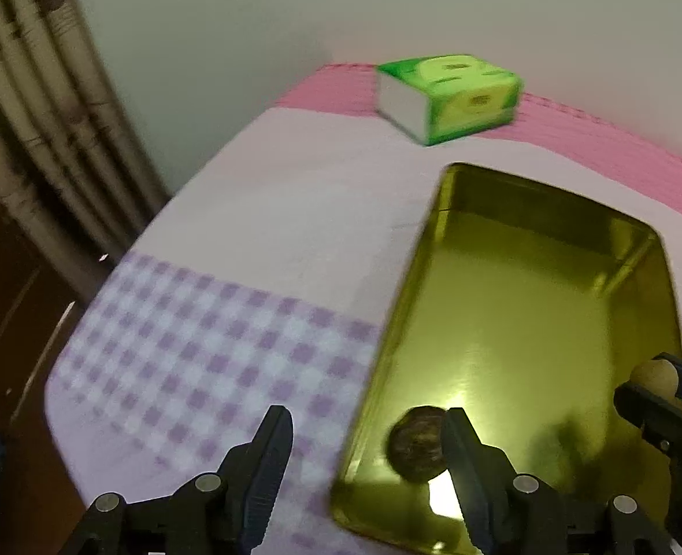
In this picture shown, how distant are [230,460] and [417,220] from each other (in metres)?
0.227

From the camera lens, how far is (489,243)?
0.245m

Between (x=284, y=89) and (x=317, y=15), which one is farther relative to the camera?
(x=284, y=89)

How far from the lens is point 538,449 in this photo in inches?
6.30

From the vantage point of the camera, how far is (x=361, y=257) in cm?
25.1

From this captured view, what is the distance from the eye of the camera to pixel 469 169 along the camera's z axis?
0.227m

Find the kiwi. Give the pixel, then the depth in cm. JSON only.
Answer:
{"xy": [652, 376], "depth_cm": 10.9}

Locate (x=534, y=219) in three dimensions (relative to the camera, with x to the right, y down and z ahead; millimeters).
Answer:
(142, -47, 235)

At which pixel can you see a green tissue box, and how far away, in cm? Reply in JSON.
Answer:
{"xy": [450, 97], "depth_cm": 29.1}

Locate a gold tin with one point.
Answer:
[673, 305]

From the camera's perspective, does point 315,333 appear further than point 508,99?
No

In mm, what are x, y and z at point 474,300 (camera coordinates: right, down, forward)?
(86, 14, 220)

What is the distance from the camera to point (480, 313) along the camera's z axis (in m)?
0.214

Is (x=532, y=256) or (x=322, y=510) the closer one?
(x=322, y=510)

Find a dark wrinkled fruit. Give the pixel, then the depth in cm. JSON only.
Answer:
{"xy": [415, 447], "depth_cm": 15.1}

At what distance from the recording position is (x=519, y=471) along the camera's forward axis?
155 millimetres

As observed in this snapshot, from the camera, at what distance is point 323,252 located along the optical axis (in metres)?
0.258

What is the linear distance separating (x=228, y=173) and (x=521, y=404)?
322mm

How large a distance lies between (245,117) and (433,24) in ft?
1.396

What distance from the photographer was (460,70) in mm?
307

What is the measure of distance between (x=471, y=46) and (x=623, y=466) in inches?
19.60
